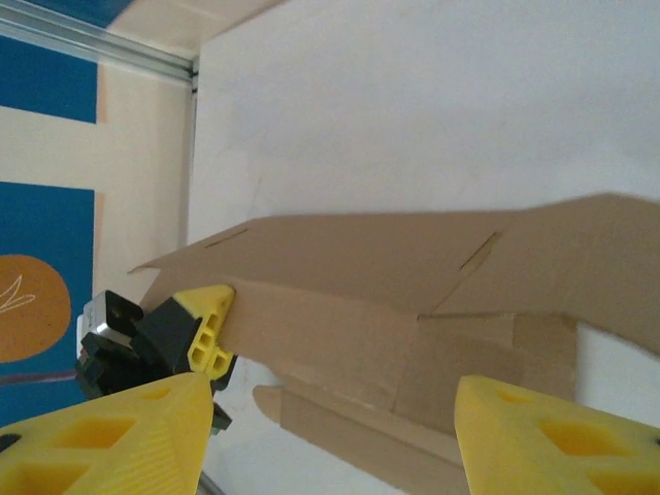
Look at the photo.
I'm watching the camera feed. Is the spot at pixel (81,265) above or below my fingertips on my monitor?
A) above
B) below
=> A
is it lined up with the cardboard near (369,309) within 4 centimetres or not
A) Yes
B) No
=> B
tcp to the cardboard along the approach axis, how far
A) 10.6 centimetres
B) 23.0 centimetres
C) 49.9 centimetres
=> A
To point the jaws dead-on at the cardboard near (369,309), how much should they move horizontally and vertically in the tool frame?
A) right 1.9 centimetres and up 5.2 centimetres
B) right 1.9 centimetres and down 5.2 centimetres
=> B
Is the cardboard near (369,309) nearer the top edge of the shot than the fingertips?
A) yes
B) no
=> A
